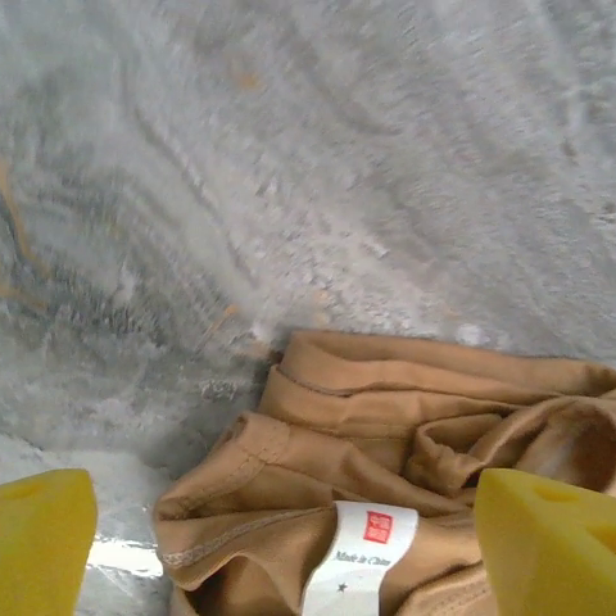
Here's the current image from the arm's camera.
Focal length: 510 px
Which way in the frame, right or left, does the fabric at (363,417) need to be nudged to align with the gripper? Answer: left
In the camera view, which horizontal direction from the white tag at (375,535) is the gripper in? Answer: left
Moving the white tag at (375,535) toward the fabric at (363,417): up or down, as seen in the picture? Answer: up
